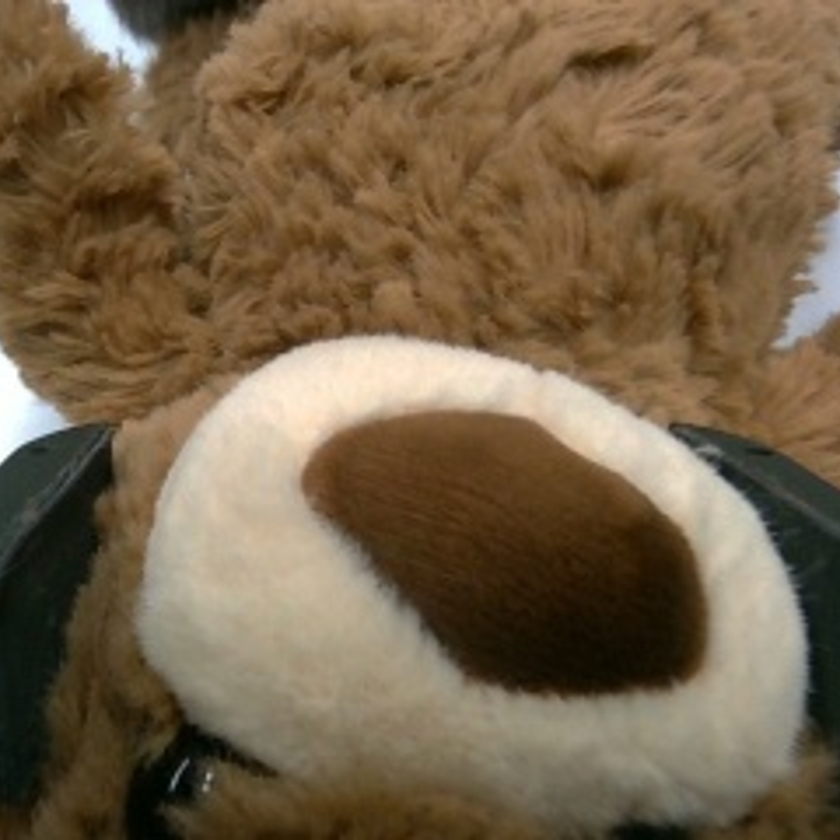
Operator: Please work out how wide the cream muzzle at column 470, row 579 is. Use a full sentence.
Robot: The span of the cream muzzle at column 470, row 579 from edge to edge is 6.0 cm.
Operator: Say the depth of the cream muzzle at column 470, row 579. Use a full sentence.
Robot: The cream muzzle at column 470, row 579 appears at a camera distance of 6.5 cm.
